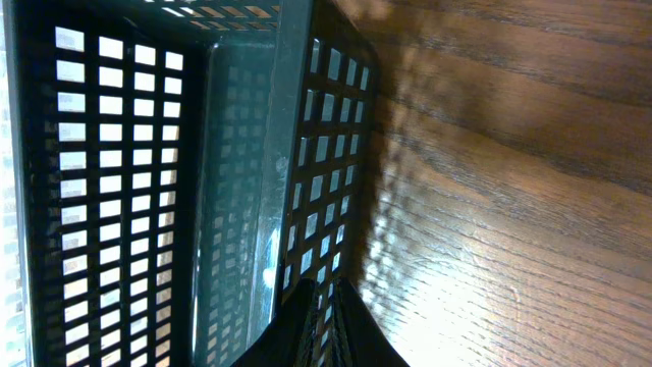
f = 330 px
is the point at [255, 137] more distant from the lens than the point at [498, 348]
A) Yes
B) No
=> A)
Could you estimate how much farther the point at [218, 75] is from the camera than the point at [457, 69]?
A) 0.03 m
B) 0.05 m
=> B)
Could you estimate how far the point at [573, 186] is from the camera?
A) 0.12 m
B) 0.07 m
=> A)
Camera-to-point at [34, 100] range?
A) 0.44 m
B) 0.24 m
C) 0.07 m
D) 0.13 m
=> D)
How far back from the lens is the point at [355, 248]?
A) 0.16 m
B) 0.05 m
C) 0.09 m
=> A)
